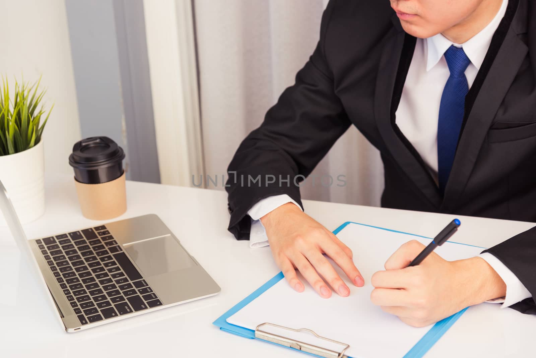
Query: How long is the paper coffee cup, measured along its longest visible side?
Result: 0.13 meters
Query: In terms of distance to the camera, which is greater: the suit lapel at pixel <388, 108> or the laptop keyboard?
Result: the suit lapel
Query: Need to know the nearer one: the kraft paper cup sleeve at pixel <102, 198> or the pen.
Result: the pen
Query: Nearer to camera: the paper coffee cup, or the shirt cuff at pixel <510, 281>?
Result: the shirt cuff
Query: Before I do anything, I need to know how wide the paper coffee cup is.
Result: 0.08 meters
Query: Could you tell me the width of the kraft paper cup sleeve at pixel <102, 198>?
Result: 0.08 meters
